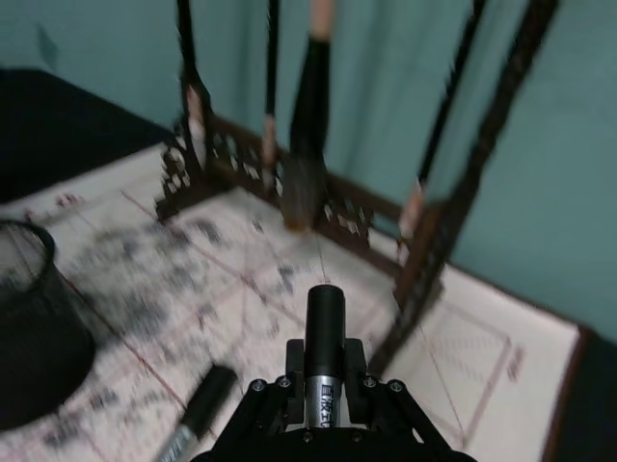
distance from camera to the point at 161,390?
22.3 cm.
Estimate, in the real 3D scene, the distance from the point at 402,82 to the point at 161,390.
30.2 cm.
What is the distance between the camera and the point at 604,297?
31.7 cm.
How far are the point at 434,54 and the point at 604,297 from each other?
24.9 cm.
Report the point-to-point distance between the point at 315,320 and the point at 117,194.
25.2 cm.
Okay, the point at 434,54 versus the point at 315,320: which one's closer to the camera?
The point at 315,320.
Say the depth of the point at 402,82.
33.1 cm.
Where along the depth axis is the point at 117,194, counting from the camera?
33.6 cm.
